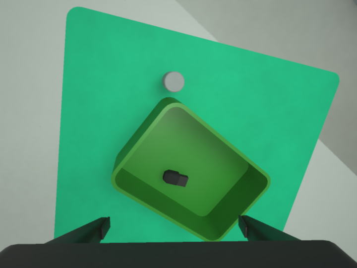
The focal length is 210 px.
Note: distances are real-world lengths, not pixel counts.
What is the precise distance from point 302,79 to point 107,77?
29.4cm

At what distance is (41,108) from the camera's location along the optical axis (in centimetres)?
27.1

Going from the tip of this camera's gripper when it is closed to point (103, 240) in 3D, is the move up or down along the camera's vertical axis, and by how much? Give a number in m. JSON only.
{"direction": "down", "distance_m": 0.117}

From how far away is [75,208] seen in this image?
1.044 ft

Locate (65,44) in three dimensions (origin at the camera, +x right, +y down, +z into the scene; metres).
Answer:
(-0.139, -0.109, 0.255)

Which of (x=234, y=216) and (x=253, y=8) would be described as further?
(x=253, y=8)

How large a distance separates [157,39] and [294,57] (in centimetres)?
118.8

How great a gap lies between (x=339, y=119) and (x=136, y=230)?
60.48 inches

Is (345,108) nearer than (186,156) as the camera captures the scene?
No

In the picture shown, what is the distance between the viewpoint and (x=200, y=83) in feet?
0.979

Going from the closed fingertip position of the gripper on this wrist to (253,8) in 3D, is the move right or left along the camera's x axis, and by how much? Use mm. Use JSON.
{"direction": "right", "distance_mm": 387}

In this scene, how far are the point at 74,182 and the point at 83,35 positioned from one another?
0.203 metres

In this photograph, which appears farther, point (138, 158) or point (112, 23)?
point (138, 158)

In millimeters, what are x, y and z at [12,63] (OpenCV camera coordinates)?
(-201, -85, 251)

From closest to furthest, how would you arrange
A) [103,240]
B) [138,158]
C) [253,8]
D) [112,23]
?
[112,23], [138,158], [103,240], [253,8]

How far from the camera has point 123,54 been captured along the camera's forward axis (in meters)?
0.270

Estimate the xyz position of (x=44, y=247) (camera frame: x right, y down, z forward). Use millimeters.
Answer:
(-44, 38, 69)

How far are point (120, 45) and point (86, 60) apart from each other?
0.156 ft

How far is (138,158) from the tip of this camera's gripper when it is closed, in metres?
0.181

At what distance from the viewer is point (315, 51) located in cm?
119.8

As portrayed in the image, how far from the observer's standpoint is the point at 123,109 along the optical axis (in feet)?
0.950

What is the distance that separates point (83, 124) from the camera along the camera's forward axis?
28.5 centimetres

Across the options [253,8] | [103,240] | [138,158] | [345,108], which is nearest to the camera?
[138,158]

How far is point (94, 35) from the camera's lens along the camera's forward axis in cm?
25.8

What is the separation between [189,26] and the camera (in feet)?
0.903

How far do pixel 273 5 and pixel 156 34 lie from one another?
1.107 metres

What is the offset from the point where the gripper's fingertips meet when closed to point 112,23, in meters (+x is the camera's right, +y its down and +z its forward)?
(-0.079, -0.195, 0.118)
